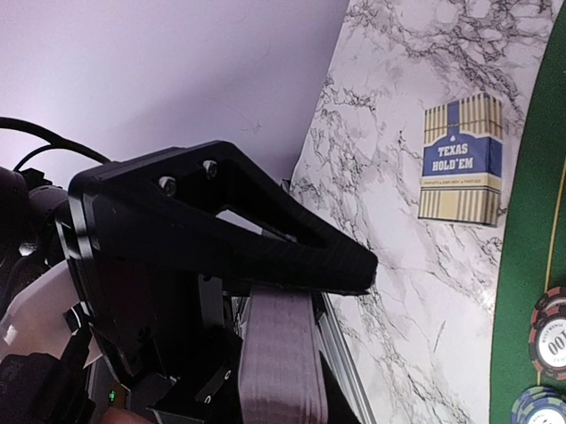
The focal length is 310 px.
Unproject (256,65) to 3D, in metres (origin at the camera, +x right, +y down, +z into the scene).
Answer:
(-0.045, -0.253, 0.488)

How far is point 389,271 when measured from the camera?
278 mm

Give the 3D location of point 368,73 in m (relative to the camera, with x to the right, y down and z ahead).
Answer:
(0.109, -0.174, 0.351)

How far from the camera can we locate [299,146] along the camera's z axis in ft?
1.959

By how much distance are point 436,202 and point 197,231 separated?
190mm

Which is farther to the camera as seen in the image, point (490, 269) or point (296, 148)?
point (296, 148)

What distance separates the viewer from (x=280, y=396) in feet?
0.204

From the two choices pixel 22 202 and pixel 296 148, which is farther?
pixel 296 148

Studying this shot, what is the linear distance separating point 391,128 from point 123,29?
0.452 meters

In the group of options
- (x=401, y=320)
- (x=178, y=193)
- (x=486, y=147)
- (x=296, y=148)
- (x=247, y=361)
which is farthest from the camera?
(x=296, y=148)

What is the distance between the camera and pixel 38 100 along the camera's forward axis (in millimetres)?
439

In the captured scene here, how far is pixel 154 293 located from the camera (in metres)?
0.107

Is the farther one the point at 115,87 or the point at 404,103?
the point at 115,87

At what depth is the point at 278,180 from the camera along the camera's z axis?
0.643 meters

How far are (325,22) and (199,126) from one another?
11.66 inches

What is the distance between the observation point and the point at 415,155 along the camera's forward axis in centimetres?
26.2

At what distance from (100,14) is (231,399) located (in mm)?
568

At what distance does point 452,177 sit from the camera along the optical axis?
19.4 centimetres

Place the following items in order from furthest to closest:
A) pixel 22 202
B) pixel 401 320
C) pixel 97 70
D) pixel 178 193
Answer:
pixel 97 70
pixel 401 320
pixel 22 202
pixel 178 193

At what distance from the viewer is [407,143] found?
0.899 feet

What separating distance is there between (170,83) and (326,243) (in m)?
0.507

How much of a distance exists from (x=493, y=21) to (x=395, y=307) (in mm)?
261

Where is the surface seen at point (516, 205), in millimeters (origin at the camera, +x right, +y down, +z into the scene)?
(148, -4, 157)
